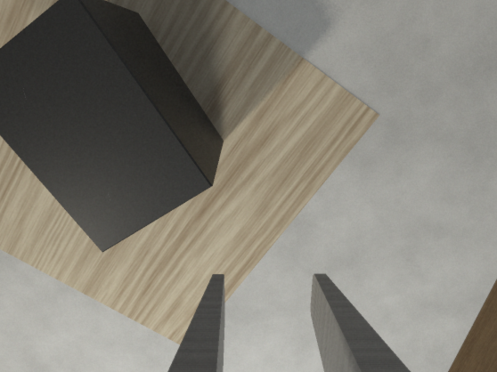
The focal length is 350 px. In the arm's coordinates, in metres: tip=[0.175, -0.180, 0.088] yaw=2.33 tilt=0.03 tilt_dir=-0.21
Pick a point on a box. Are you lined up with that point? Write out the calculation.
Box: at (98, 116)
Going straight down, the gripper lands at: (255, 156)
Error right in the image: about -0.076 m
Error up in the image: about 0.048 m
Image right, in the arm's axes = (cos(yaw), sin(yaw)) = (cos(2.33), sin(2.33)) = (-0.688, 0.725)
Image up, in the arm's axes = (-sin(yaw), cos(yaw)) = (-0.725, -0.688)
Move = error right * image right + error up * image up = -0.076 * (-0.688, 0.725) + 0.048 * (-0.725, -0.688) = (0.017, -0.088) m
Target = tip + move = (0.175, -0.180) + (0.017, -0.088) = (0.192, -0.268) m
Distance to move = sqrt(0.017^2 + (-0.088)^2) = 0.090 m
Lined up (within 0.02 m)? 0.090 >= 0.02, so no
